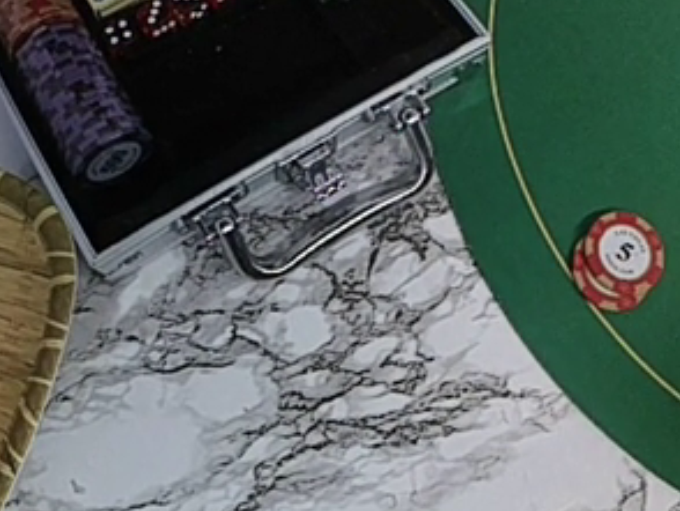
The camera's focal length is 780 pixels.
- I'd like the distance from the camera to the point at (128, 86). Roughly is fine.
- About 35 cm
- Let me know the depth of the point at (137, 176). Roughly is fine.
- About 33 cm
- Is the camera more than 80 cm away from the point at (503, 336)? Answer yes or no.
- No
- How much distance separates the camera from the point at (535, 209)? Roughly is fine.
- About 36 cm
